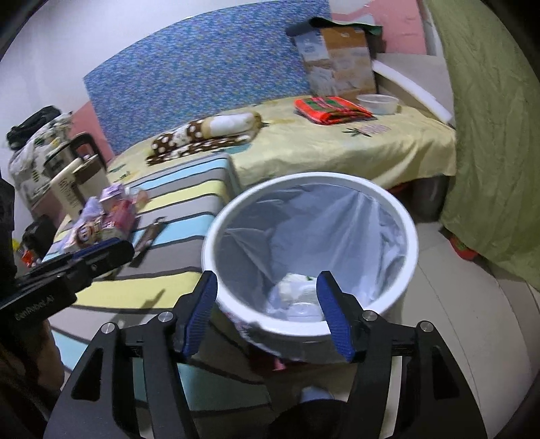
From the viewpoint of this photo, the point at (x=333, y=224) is 31 cm away.
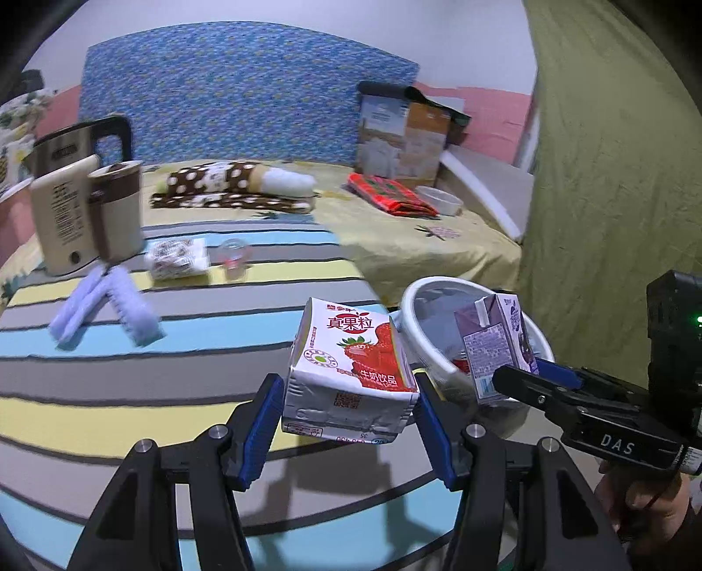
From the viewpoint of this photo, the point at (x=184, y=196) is 64 cm away.
